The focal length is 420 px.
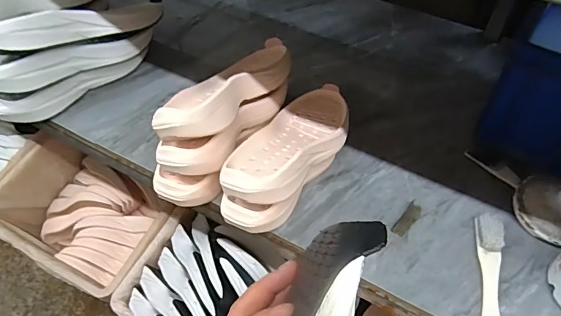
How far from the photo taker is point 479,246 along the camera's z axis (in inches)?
19.85

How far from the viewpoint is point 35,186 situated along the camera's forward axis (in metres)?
1.194

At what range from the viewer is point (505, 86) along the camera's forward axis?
0.564 meters

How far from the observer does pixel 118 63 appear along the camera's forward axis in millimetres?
704

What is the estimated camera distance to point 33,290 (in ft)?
4.845

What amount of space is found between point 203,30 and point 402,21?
398 millimetres

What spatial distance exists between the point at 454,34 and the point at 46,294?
59.29 inches

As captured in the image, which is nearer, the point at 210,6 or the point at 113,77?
the point at 113,77

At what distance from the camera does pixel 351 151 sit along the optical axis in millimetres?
625

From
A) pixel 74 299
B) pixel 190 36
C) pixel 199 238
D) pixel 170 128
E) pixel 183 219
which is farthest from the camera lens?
pixel 74 299

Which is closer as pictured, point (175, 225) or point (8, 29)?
point (8, 29)

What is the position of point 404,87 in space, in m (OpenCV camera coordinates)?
(0.214, -0.121, 0.729)

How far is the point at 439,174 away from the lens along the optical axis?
60.1 cm

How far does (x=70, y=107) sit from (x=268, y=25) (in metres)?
0.400

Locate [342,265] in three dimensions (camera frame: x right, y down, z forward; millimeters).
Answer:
(27, 47, 179)

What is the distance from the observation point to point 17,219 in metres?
1.164

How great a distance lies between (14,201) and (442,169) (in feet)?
3.609

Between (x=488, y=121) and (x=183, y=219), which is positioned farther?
(x=183, y=219)

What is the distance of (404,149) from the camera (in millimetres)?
632

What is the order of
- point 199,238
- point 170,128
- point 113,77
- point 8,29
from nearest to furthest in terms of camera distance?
point 170,128, point 8,29, point 113,77, point 199,238

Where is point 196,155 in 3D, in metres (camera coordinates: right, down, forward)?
(-0.099, -0.003, 0.498)

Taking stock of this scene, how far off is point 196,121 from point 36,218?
98.1cm

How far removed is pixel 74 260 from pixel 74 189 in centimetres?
23.2
